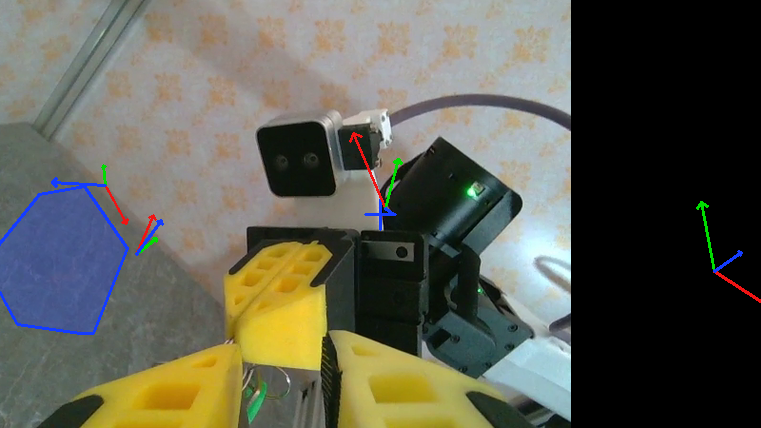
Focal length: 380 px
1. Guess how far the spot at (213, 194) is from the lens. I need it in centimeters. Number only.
69.2
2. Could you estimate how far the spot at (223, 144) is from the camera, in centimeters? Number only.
65.7
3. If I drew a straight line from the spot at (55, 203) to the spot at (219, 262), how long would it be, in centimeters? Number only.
30.4
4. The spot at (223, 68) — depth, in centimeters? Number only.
61.5
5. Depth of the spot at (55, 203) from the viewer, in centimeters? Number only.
57.7
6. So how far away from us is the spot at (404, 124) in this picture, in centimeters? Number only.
59.7
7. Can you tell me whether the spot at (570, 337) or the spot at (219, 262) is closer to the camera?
spot at (570, 337)
